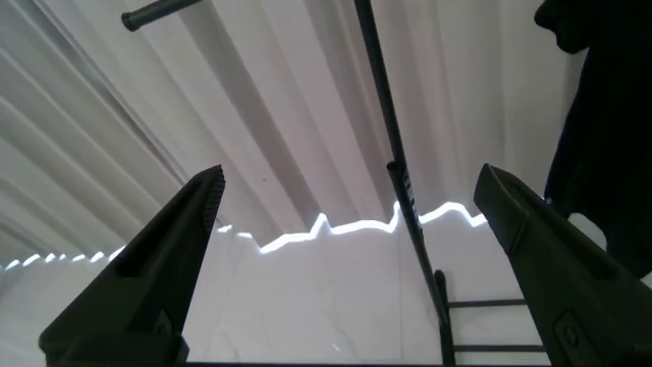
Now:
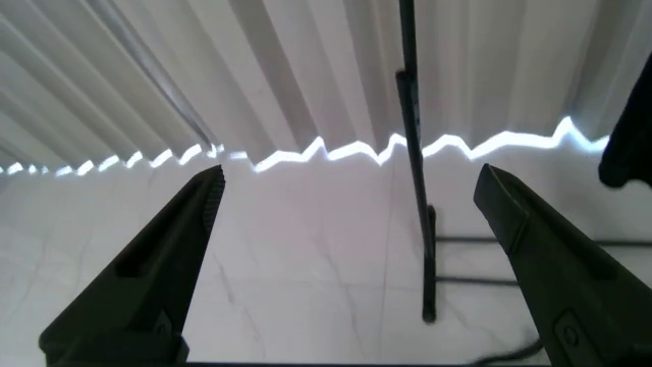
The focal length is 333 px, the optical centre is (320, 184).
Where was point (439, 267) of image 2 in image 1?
[456, 335]
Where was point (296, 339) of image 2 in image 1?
out of view
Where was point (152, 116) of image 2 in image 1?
[164, 201]
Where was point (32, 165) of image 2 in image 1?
[50, 254]
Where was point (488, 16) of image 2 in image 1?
[466, 95]
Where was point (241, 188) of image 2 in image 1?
[250, 268]
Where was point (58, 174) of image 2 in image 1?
[72, 261]
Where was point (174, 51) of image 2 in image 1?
[186, 145]
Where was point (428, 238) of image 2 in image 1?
[440, 307]
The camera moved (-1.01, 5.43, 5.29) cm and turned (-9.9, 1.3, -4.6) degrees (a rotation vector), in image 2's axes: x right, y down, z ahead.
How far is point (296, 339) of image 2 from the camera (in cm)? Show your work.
Match in image 1: out of view, so can't triangulate
Estimated depth ~ 104.1 cm
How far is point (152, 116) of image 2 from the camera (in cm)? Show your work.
Match in image 1: (164, 201)
Lens distortion: small
With the camera's turn undone = (164, 201) rotated by (9.9, -1.3, 4.6) degrees = (155, 130)
Parallax in y = 130 - 116 = 14 px
Pixels from centre = 130 - 184 = -54 px
Depth = (focal length * move down - pixels from centre * move ahead) / parallax = (333 * 5.43 - (-54) * 5.29) / 14 = (1808.19 - (-285.66)) / 14 = 2093.85 / 14 = 149.6 cm
